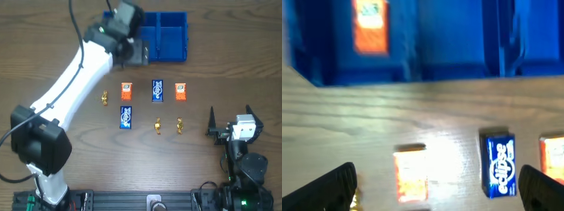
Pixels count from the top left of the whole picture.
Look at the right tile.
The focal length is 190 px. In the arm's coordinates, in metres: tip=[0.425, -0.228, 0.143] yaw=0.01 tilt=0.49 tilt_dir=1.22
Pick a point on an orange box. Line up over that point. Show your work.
Orange box: at (410, 173)
Where the gripper would land: (419, 132)
Offset right in the picture ≈ -0.011 m
Offset up in the picture ≈ -0.053 m
Picture right, in the arm's axes = (cos(yaw), sin(yaw)) = (cos(0.01), sin(0.01)) = (1.000, 0.010)
Picture up, in the arm's axes = (-sin(yaw), cos(yaw)) = (-0.010, 1.000)
Move = offset right * picture right + offset up * picture up = -0.011 * (1.000, 0.010) + (-0.053) * (-0.010, 1.000) = (-0.010, -0.053) m
Goal = tip + move = (0.425, -0.228) + (-0.010, -0.053) = (0.415, -0.281) m
Length of the move = sqrt((-0.010)^2 + (-0.053)^2) = 0.054 m
Already lined up (within 0.02 m)? 0.054 >= 0.02, so no
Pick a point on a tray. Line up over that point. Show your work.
Tray: at (443, 64)
Where the gripper would land: (419, 132)
Offset right in the picture ≈ 0.029 m
Offset up in the picture ≈ 0.086 m
Picture right, in the arm's axes = (cos(yaw), sin(yaw)) = (cos(0.01), sin(0.01)) = (1.000, 0.010)
Picture up, in the arm's axes = (-sin(yaw), cos(yaw)) = (-0.010, 1.000)
Move = offset right * picture right + offset up * picture up = 0.029 * (1.000, 0.010) + 0.086 * (-0.010, 1.000) = (0.028, 0.086) m
Goal = tip + move = (0.425, -0.228) + (0.028, 0.086) = (0.453, -0.142) m
Length of the move = sqrt(0.028^2 + 0.086^2) = 0.090 m
Already lined up (within 0.02 m)? 0.090 >= 0.02, so no
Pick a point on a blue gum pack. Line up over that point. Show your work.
Blue gum pack: at (499, 166)
Where the gripper would land: (419, 132)
Offset right in the picture ≈ 0.096 m
Offset up in the picture ≈ -0.038 m
Picture right, in the arm's axes = (cos(yaw), sin(yaw)) = (cos(0.01), sin(0.01)) = (1.000, 0.010)
Picture up, in the arm's axes = (-sin(yaw), cos(yaw)) = (-0.010, 1.000)
Move = offset right * picture right + offset up * picture up = 0.096 * (1.000, 0.010) + (-0.038) * (-0.010, 1.000) = (0.096, -0.037) m
Goal = tip + move = (0.425, -0.228) + (0.096, -0.037) = (0.521, -0.265) m
Length of the move = sqrt(0.096^2 + (-0.037)^2) = 0.103 m
Already lined up (within 0.02 m)? 0.103 >= 0.02, so no
